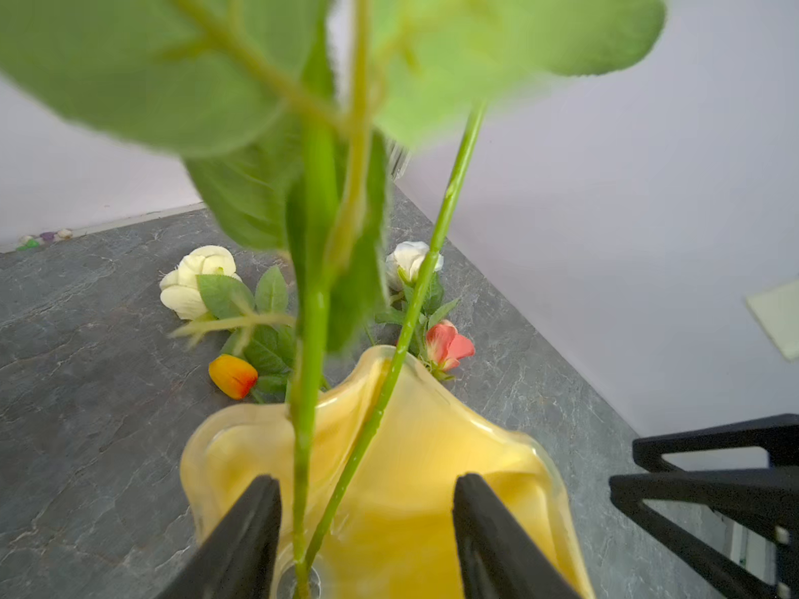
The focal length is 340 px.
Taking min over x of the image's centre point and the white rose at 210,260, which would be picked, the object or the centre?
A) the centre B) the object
B

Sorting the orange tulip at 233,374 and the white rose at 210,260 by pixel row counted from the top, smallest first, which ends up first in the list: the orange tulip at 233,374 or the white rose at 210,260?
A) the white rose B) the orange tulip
A

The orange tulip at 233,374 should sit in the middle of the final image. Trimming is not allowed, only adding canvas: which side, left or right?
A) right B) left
B

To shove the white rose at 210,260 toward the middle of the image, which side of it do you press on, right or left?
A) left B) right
A

